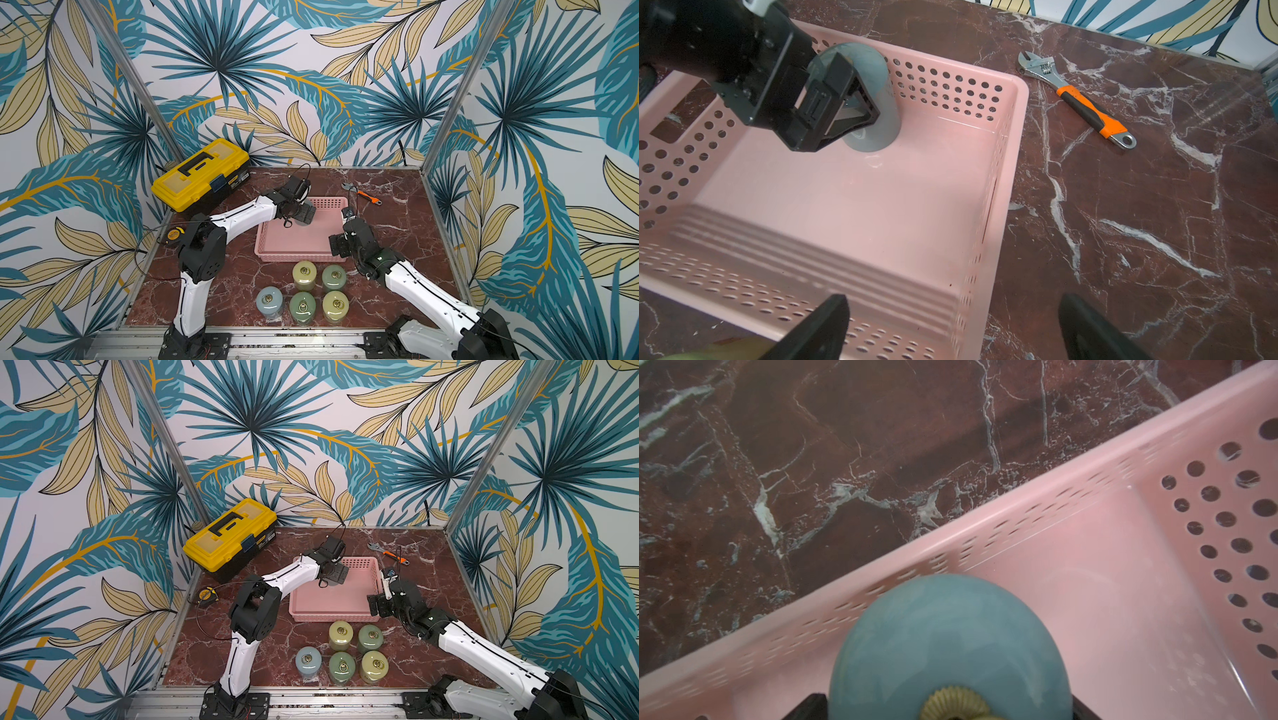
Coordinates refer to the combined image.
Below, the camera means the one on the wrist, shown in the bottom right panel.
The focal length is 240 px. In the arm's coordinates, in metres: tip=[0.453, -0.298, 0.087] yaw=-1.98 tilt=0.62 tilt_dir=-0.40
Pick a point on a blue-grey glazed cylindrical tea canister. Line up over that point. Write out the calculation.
Blue-grey glazed cylindrical tea canister: pixel (949, 651)
Where the gripper would land: (939, 702)
Gap right in the picture ~ 0.003 m
Gap up in the picture ~ 0.023 m
Picture right, in the arm's axes = (cos(yaw), sin(yaw)) = (cos(-1.98), sin(-1.98)) = (-0.398, -0.917)
Picture up, in the arm's axes = (-sin(yaw), cos(yaw)) = (0.917, -0.398)
Move = gap right * picture right + gap up * picture up = 0.003 * (-0.398, -0.917) + 0.023 * (0.917, -0.398) = (0.020, -0.012) m
New position = tip + move = (0.453, -0.298) + (0.020, -0.012) = (0.473, -0.310) m
Distance to move = sqrt(0.020**2 + (-0.012)**2) = 0.023 m
Already lined up (within 0.02 m)? 0.023 >= 0.02, so no
